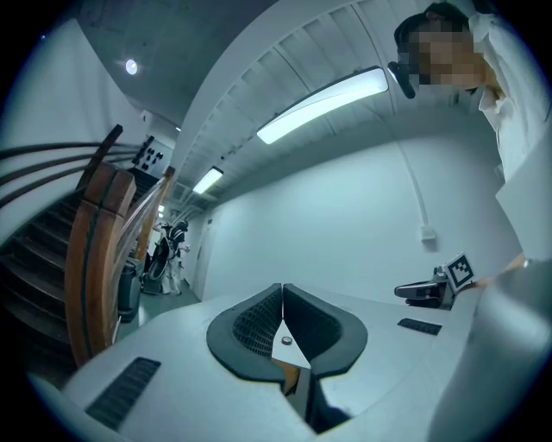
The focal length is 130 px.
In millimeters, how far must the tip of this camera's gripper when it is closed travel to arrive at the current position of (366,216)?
1014

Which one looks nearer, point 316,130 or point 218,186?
point 316,130

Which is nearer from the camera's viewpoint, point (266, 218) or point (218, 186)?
point (266, 218)

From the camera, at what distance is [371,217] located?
85.4cm

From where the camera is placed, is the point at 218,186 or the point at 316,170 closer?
the point at 316,170

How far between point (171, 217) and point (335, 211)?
6.07m

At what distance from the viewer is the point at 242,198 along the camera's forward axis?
2.20 metres

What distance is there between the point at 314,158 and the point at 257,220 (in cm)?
105.3

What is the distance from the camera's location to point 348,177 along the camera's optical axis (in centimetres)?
107.9

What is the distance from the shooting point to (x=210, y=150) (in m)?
1.80

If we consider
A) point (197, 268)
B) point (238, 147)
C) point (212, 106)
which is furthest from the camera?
point (197, 268)

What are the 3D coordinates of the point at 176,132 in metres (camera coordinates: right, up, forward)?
(-3.863, 3.305, 3.596)

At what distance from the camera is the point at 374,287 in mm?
691

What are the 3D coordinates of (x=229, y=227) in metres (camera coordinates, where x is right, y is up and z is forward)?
(-0.845, -0.124, 2.153)

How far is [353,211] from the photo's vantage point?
0.96 meters

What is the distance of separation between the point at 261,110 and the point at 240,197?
4.723 feet

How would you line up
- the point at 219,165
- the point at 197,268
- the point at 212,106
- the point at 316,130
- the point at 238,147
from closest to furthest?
the point at 212,106 → the point at 316,130 → the point at 238,147 → the point at 219,165 → the point at 197,268

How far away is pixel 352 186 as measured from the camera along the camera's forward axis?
1028 mm

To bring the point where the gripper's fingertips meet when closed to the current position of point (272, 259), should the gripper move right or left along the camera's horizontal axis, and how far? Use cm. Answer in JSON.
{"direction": "left", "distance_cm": 7.2}

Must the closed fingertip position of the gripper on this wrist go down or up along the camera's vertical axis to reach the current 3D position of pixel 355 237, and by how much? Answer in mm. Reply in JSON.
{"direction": "down", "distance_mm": 78}

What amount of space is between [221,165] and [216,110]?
1032 mm

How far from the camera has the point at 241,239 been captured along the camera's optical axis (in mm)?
1794

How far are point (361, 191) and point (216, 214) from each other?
8.960ft

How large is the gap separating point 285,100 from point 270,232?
4.724ft

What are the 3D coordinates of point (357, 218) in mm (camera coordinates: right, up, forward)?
(605, 11, 921)

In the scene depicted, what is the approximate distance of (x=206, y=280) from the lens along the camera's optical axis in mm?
2132

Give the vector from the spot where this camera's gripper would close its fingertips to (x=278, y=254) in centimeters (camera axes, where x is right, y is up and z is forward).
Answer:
(-1.8, -29.3, 119.0)
